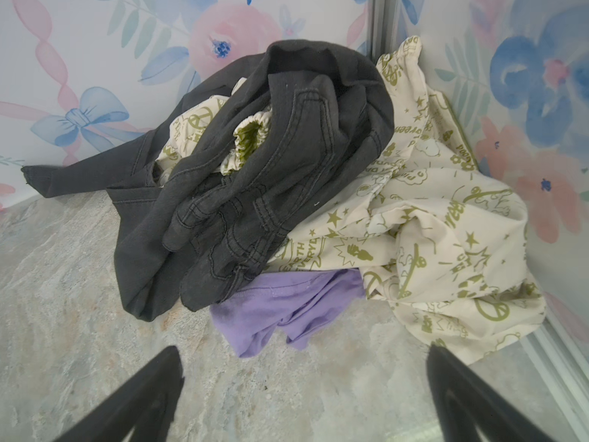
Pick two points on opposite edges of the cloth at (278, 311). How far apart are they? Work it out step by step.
Physical size ≈ 14.7 cm
Opposite edges: (213, 321), (350, 302)
Apparent size = √((350 - 213)² + (321 - 302)²) = 138 px
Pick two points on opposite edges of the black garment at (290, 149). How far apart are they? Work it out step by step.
Physical size ≈ 38.9 cm
Opposite edges: (118, 236), (390, 99)
Apparent size = √((390 - 118)² + (236 - 99)²) = 305 px
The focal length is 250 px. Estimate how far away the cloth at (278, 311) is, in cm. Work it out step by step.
Depth = focal length · physical size / apparent size = 250 · 14.7 / 138 = 26.6 cm
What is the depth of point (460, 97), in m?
0.328
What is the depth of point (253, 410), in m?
0.276
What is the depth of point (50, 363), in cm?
33.8
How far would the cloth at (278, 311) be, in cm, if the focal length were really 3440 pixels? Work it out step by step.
Depth = focal length · physical size / apparent size = 3440 · 14.7 / 138 = 366.4 cm
